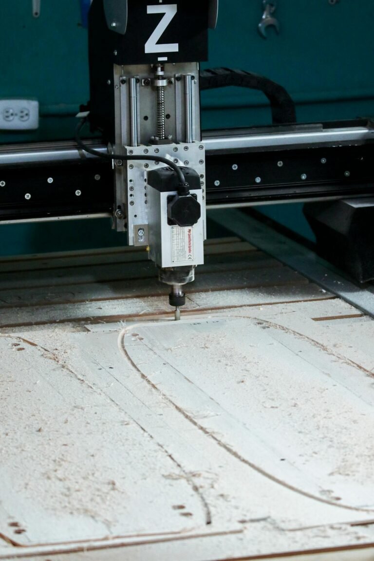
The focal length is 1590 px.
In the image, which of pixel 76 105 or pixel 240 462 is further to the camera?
pixel 76 105

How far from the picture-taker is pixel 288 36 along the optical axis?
20.1 feet

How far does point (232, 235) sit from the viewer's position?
6.25 metres

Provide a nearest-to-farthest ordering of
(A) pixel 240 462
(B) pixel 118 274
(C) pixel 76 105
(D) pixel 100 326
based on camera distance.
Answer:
1. (A) pixel 240 462
2. (D) pixel 100 326
3. (B) pixel 118 274
4. (C) pixel 76 105

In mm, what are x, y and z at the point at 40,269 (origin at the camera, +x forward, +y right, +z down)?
(4981, -460, -36)

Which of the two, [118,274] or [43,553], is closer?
[43,553]

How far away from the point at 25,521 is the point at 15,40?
3456 millimetres

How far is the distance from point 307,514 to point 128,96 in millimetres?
1569

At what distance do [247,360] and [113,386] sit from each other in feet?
1.25

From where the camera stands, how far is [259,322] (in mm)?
4119

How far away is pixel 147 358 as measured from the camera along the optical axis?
3.73 meters

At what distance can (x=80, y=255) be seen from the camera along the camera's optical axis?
5.21 m

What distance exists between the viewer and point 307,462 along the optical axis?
113 inches

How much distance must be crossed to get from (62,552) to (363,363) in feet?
4.70

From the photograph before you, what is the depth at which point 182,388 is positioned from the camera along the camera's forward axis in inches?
135

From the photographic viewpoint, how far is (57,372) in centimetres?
360

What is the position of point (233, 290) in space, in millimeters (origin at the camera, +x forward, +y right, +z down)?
(4593, 136, 29)

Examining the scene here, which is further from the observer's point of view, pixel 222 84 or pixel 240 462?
pixel 222 84

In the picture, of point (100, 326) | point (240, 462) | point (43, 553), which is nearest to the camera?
point (43, 553)

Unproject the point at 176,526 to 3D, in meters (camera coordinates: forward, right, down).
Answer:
(2.49, -0.02, 0.39)

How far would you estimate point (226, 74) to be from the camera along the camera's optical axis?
4721mm

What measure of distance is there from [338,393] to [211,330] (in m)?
0.71

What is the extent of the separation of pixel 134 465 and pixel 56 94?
126 inches
